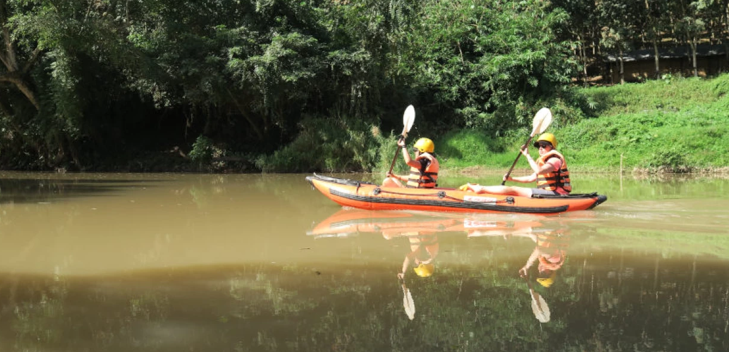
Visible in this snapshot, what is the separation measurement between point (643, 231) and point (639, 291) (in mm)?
2993

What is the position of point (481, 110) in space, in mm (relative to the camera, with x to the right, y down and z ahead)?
(3989, -2249, 21162)

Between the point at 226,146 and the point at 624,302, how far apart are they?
654 inches

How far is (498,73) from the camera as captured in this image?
67.0 feet

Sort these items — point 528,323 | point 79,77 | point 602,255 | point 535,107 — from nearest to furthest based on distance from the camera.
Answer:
1. point 528,323
2. point 602,255
3. point 79,77
4. point 535,107

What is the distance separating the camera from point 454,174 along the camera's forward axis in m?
17.5

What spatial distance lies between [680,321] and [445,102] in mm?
17656

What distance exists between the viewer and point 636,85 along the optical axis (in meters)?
24.3

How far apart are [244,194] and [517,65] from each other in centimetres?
1189

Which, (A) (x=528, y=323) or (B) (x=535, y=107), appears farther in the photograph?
(B) (x=535, y=107)

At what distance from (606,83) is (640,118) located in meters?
10.9

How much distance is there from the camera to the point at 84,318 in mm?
3935

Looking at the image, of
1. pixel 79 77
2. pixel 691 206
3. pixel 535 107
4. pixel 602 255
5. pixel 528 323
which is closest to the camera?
pixel 528 323

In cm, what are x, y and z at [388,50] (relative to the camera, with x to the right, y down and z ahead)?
(75, -386, 1905)

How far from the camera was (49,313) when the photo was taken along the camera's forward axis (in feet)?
13.2

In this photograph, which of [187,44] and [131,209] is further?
[187,44]

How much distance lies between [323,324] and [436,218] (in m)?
4.99

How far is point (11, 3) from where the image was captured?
15364 mm

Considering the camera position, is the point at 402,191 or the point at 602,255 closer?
the point at 602,255

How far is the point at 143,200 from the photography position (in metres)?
10.6

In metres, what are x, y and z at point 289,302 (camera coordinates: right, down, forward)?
(-0.51, 0.87, 4.27)

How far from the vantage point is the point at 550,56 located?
68.2 ft

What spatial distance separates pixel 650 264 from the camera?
5.45m
